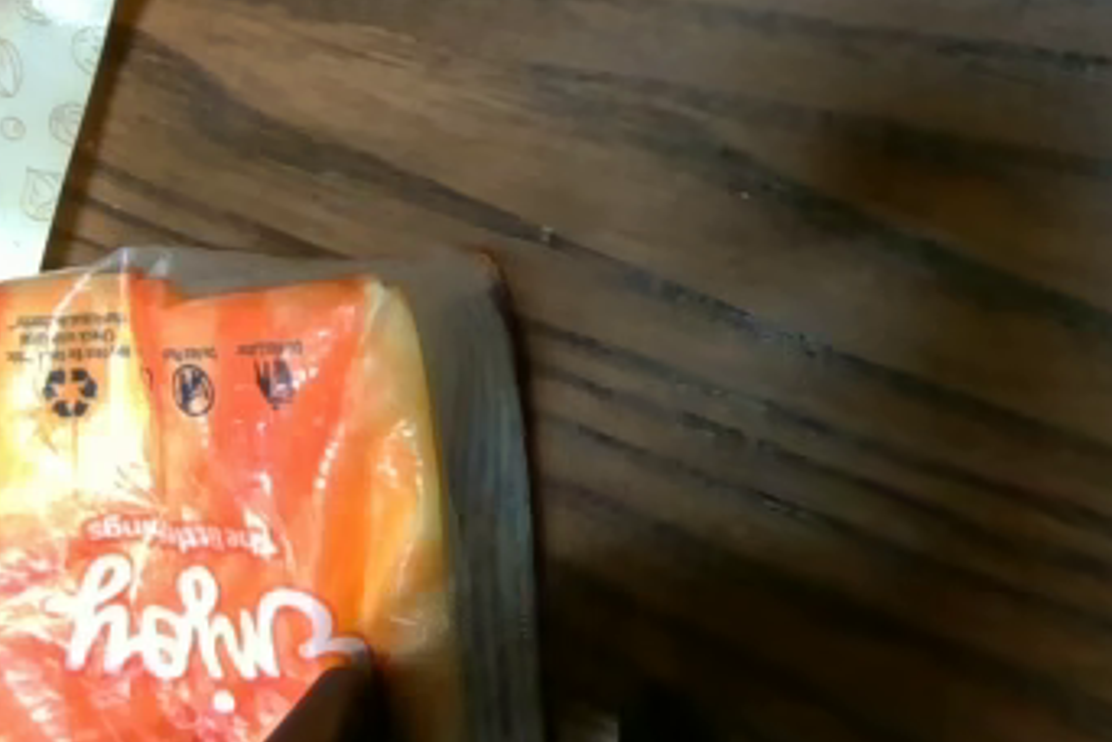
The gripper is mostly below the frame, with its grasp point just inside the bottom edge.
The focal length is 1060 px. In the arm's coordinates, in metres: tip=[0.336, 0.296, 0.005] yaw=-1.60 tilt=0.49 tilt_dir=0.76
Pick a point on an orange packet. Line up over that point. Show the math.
Orange packet: pixel (199, 496)
Spot straight below the gripper: (508, 727)
Error right in the picture ≈ -0.027 m
Error up in the picture ≈ 0.021 m
Picture right, in the arm's axes = (cos(yaw), sin(yaw)) = (cos(-1.60), sin(-1.60)) = (-0.029, -1.000)
Picture up, in the arm's axes = (-sin(yaw), cos(yaw)) = (1.000, -0.029)
Move = error right × picture right + error up × picture up = -0.027 × (-0.029, -1.000) + 0.021 × (1.000, -0.029) = (0.022, 0.026) m
New position = tip + move = (0.336, 0.296) + (0.022, 0.026) = (0.358, 0.322) m
Length of the move = √(0.022² + 0.026²) = 0.034 m
Lined up before moving (within 0.02 m)? 0.034 ≥ 0.02, so no
